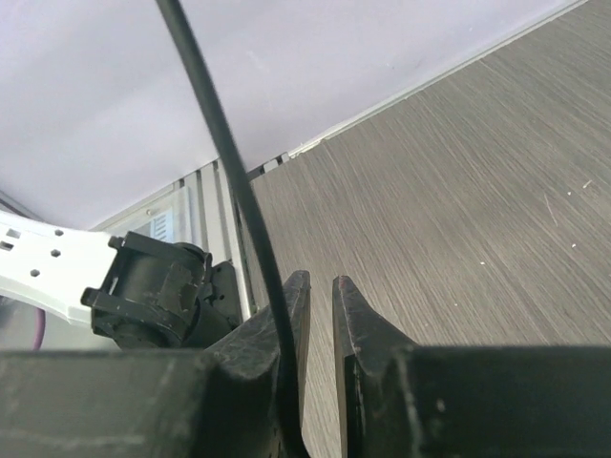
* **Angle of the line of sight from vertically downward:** 46°
